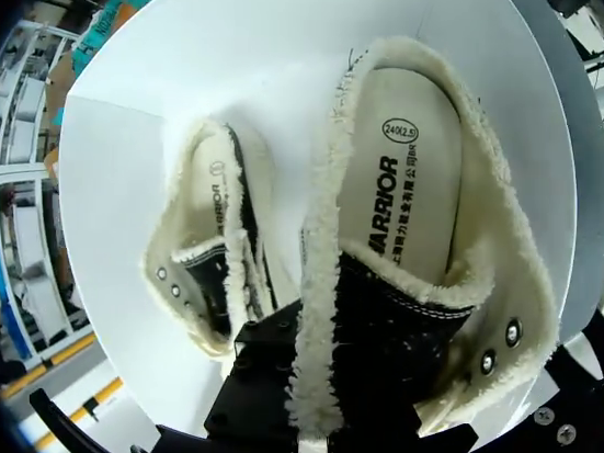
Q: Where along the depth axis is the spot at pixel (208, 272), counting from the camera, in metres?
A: About 0.147 m.
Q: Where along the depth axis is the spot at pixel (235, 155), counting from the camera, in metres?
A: About 0.159 m.
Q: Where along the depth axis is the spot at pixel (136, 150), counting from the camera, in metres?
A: About 0.195 m.
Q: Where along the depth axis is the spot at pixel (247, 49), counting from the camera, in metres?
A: About 0.148 m.
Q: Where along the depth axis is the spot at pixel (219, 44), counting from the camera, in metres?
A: About 0.130 m.
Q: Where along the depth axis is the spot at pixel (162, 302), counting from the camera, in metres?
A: About 0.146 m.
